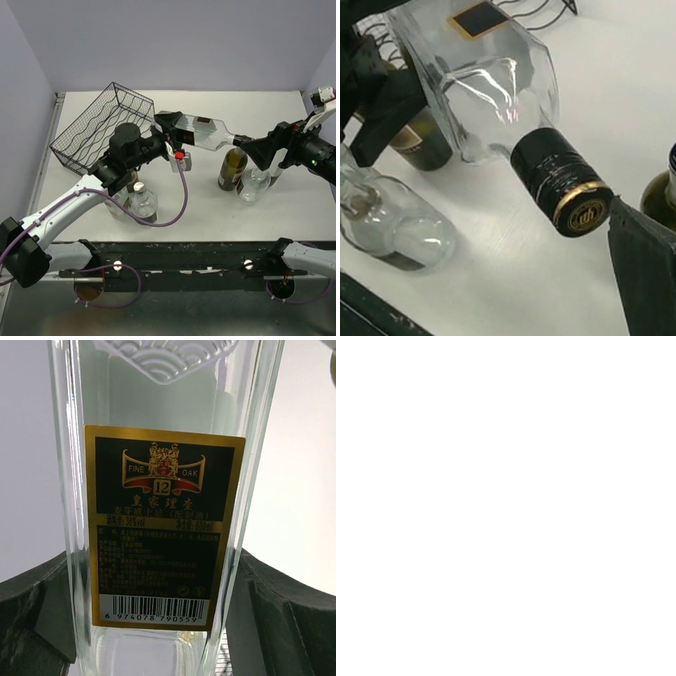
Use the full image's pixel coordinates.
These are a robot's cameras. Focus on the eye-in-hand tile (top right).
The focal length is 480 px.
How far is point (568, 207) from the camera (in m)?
0.193
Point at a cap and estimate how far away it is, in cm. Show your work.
Location: (564, 182)
Endpoints: (524, 135), (597, 226)
Apparent size = √((597 − 524)² + (226 − 135)²) = 117 px
True size ≈ 5.2 cm
Depth = focal length × true size / apparent size = 480 × 5.2 / 117 = 21.3 cm
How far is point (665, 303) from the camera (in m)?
0.101
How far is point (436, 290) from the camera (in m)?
0.624
